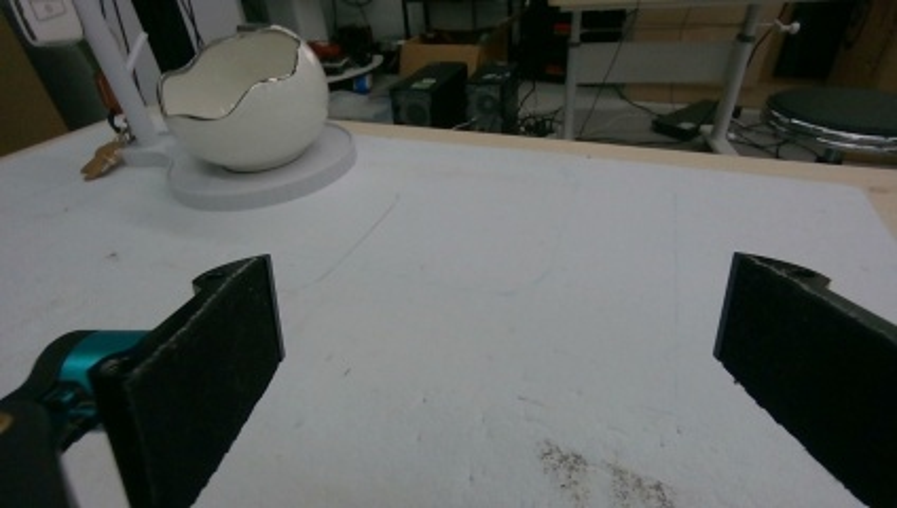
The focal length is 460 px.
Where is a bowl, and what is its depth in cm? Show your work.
Location: (244, 100)
Edges: (171, 131), (324, 76)
Span in pixels = sqrt((324 - 171)**2 + (131 - 76)**2) = 163 px
Actual span ~ 12.8 cm
Distance from the camera = focal length * actual span / span in pixels = 460 * 12.8 / 163 = 36.1 cm
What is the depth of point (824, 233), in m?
0.284
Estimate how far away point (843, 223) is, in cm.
29.2
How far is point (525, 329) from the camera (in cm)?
23.8
